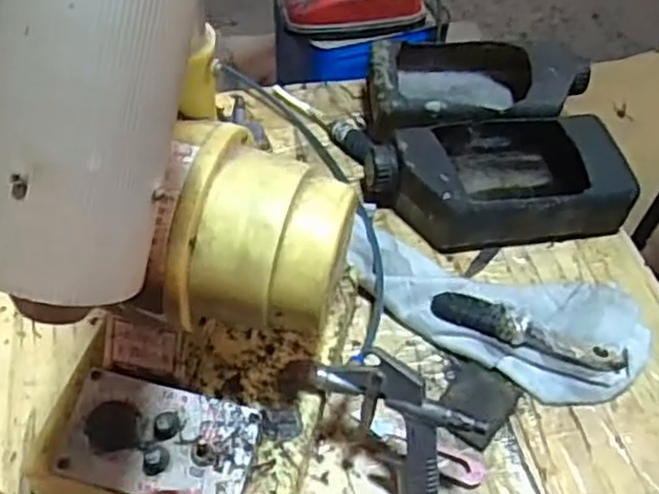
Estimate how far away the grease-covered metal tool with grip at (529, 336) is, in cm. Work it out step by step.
Edge pixels: (434, 296), (623, 368)
True size ≈ 16.1 cm
Apparent size = √((623 − 434)² + (368 − 296)²) = 202 px
Focal length ≈ 700 px
Distance from the camera = focal length × true size / apparent size = 700 × 16.1 / 202 = 55.8 cm
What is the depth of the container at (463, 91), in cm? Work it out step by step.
Edge pixels: (366, 88), (586, 88)
True size ≈ 22.8 cm
Apparent size = 586 − 366 = 220 px
Distance from the camera = focal length × true size / apparent size = 700 × 22.8 / 220 = 72.5 cm
